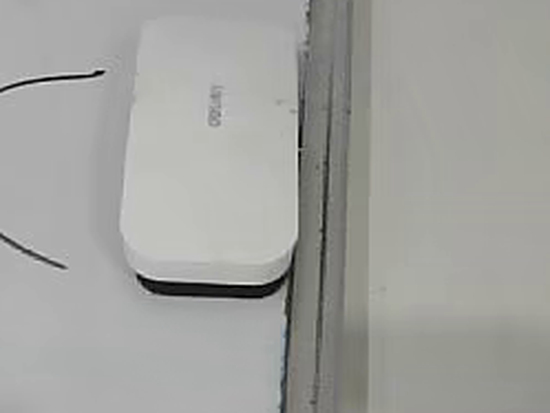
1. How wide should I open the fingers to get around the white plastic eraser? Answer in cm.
6.2 cm
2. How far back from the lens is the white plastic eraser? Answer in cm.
39.3 cm
